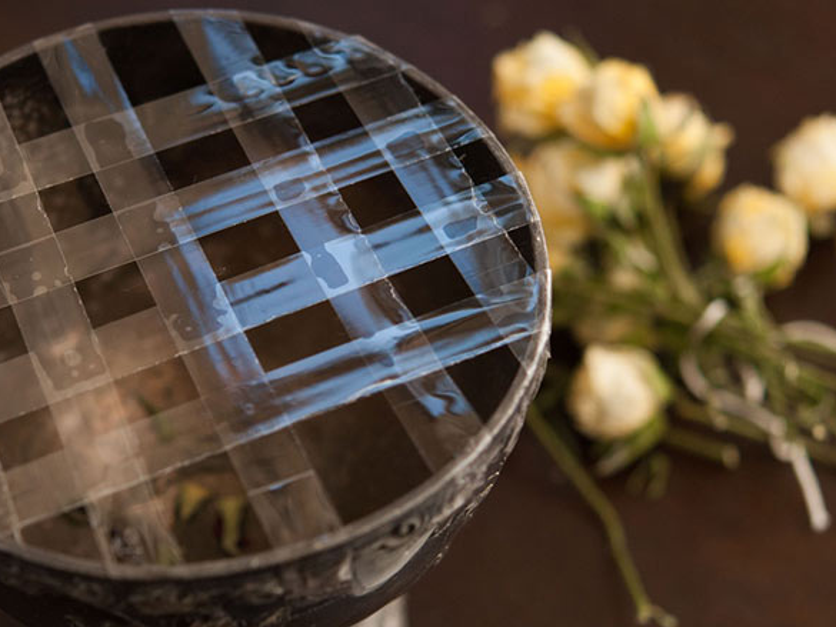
Between the yellow rose at (558, 196) and the criss-crossed tape grid at (185, 222), the more distant from the lens is the yellow rose.
From the lens, the green rose stem at (606, 522) is about 0.599 m away.
Physically, the yellow rose at (558, 196) is about 0.042 m in length.
